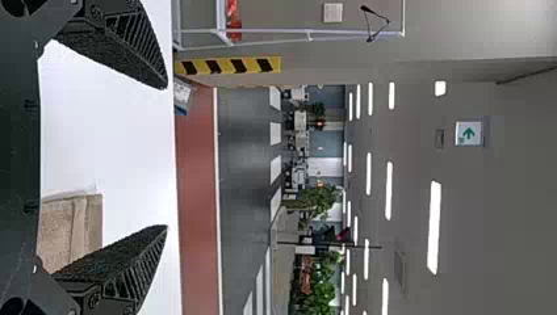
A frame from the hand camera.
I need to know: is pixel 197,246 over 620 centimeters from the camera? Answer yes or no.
No.

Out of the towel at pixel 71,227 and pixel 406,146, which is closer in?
The towel at pixel 71,227 sits closer.

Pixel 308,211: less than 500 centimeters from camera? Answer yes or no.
No.

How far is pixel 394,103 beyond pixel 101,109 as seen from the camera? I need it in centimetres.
565 centimeters behind.

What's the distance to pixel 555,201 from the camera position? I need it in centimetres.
That's 194 centimeters.

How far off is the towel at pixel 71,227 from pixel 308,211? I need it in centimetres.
They're about 928 centimeters apart.

